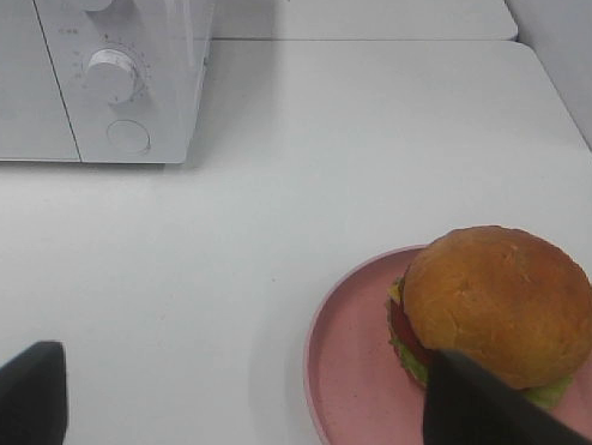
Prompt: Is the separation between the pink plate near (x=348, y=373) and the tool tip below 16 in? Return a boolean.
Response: True

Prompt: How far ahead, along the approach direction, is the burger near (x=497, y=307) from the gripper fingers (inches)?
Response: 6.5

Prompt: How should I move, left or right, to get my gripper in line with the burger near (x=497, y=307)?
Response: right

